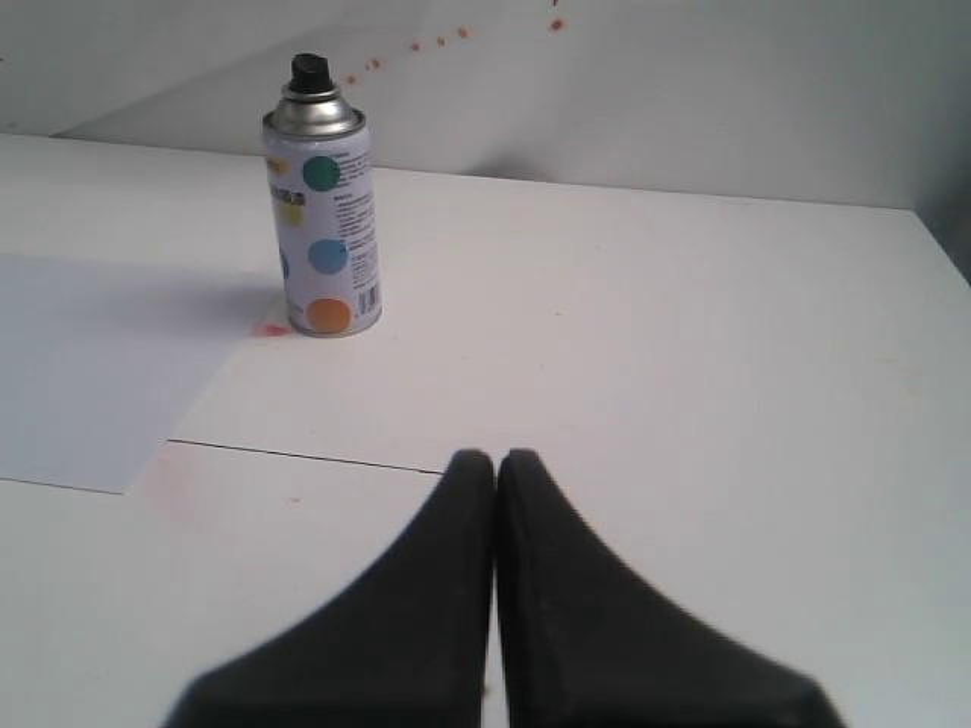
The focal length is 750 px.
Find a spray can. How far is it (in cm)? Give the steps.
Location: (320, 229)
Edge pixels: (305, 54), (340, 335)
Apparent size = sqrt((340 - 305)^2 + (335 - 54)^2) = 283 px
True size: about 16.9 cm
Distance from the camera = focal length * true size / apparent size = 750 * 16.9 / 283 = 44.8 cm
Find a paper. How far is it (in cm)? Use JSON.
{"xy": [93, 366], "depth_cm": 45.1}
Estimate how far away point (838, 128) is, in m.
0.65
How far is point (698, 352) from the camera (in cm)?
48.2
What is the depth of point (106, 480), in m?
0.37
